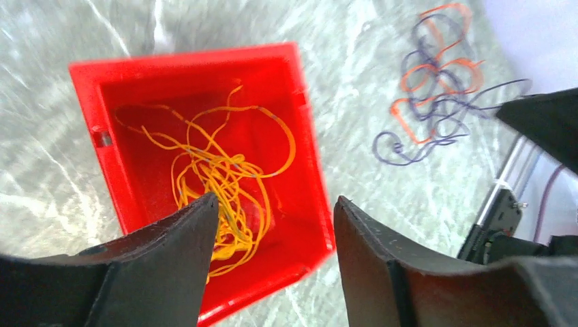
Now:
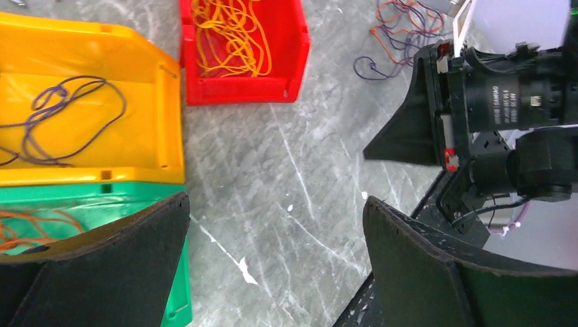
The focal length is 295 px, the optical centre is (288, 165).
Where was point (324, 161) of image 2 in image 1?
[338, 306]
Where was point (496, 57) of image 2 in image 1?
moved
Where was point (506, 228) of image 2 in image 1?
hidden
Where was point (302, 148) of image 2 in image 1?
[313, 302]
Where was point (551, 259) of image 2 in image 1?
hidden
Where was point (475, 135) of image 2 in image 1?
[490, 204]
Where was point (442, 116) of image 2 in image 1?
out of view
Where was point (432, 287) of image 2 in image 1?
on the gripper
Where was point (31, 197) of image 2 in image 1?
out of view
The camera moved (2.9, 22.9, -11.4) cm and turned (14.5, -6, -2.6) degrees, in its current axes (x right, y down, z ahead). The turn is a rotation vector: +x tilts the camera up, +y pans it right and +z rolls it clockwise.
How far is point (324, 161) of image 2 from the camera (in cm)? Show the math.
Same point in image 1: (338, 306)
Lens distortion: small
Without the rotation = (338, 306) rotated by (-14.5, 6, 2.6) degrees = (373, 422)
Disparity in y = 422 - 161 = 261 px
Pixels from centre = 422 - 165 = 257 px
Depth = (focal length * move down - pixels from centre * move ahead) / disparity = (295 * 22.9 - 257 * (-11.4)) / 261 = (6755.5 - (-2929.8)) / 261 = 9685.3 / 261 = 37.1 cm
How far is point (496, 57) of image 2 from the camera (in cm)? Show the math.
Same point in image 1: it moved, so can't triangulate
Depth by eye: about 22.1 cm
